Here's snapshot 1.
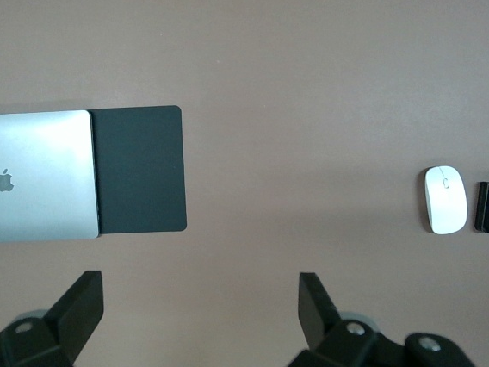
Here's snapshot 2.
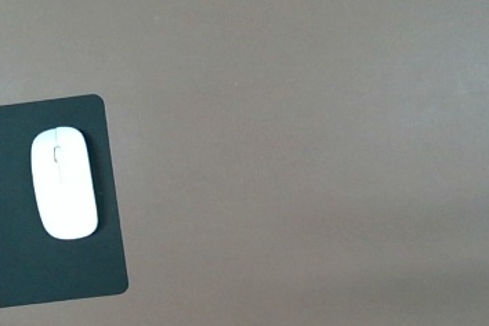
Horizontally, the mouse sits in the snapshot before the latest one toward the right.
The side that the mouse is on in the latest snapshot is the left.
